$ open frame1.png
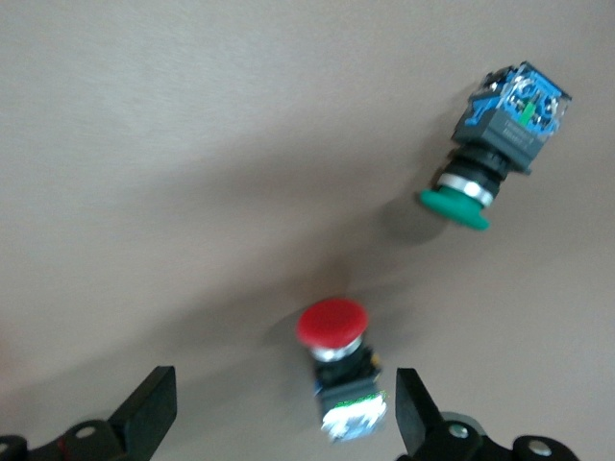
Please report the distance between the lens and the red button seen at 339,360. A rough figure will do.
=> 199 millimetres
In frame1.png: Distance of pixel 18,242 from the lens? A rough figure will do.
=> 185 millimetres
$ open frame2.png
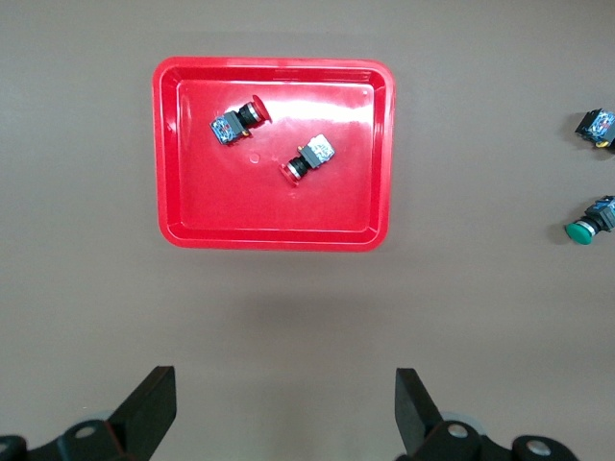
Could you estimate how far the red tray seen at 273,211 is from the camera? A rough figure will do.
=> 559 millimetres
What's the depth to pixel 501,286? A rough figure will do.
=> 577 millimetres
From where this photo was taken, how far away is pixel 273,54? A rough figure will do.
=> 523 millimetres
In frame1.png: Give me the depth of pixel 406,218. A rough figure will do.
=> 211 millimetres
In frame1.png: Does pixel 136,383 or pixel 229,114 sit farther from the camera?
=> Pixel 136,383
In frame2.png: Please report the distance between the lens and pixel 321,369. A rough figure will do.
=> 605 millimetres
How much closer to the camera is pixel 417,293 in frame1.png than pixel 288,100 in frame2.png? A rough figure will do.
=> 306 millimetres
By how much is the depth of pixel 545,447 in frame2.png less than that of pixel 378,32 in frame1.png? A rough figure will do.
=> 89 millimetres
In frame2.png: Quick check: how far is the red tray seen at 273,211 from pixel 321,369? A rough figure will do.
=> 268 millimetres
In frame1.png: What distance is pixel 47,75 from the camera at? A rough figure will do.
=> 167 millimetres
